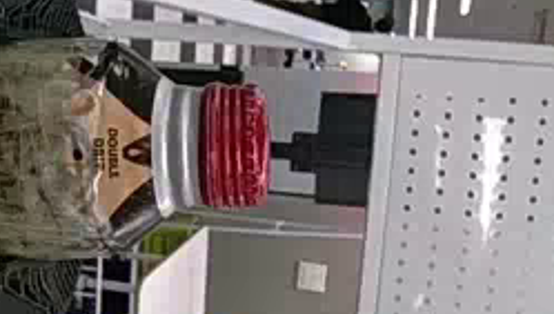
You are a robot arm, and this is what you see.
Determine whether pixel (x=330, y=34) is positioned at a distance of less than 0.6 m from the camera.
Yes.
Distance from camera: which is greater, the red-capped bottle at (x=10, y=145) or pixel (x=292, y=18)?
Pixel (x=292, y=18).
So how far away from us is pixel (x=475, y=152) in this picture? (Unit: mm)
401 mm.
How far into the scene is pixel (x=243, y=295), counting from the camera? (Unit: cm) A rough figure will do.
217 cm.
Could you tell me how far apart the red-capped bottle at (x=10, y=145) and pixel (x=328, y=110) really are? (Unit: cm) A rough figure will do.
132 cm.
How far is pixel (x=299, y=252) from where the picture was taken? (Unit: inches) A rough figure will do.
83 in.
